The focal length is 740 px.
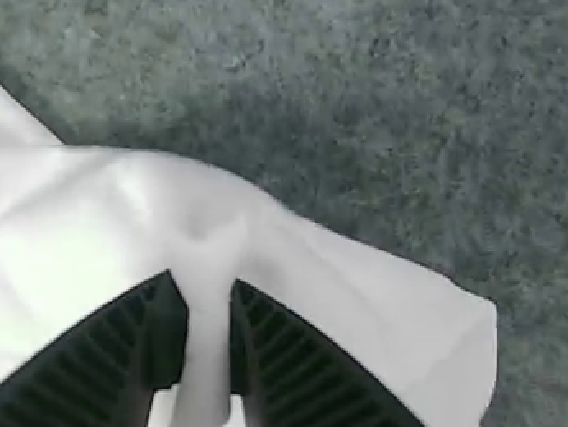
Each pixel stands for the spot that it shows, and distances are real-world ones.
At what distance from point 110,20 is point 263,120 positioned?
0.150 feet

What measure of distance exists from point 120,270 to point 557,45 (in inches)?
5.23

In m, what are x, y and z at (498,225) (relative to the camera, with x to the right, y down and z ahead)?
(0.059, 0.003, 0.206)

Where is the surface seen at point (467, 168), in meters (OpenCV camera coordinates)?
(0.049, -0.012, 0.203)

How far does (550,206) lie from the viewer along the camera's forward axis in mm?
209

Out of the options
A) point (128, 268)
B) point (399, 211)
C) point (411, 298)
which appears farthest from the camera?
point (399, 211)

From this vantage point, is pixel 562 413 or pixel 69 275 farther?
pixel 562 413

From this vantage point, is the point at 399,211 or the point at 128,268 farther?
the point at 399,211

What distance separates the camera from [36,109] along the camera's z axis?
17.9 cm

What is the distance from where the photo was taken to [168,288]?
0.430 ft

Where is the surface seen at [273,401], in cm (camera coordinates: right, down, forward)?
(-0.2, 2.6, 10.3)

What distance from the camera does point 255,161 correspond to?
19.1cm

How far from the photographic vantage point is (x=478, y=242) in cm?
20.6

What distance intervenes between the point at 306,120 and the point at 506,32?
6.0 centimetres

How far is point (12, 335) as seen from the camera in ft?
0.513

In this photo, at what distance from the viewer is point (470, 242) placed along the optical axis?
0.206 metres

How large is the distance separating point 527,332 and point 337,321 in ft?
0.244

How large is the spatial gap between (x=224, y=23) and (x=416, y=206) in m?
0.070

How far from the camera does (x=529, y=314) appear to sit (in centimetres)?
21.2

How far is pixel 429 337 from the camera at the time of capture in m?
0.175

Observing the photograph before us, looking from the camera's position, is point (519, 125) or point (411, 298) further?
point (519, 125)

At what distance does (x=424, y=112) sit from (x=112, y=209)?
3.56 inches

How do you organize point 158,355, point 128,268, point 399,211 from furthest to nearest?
point 399,211 → point 128,268 → point 158,355
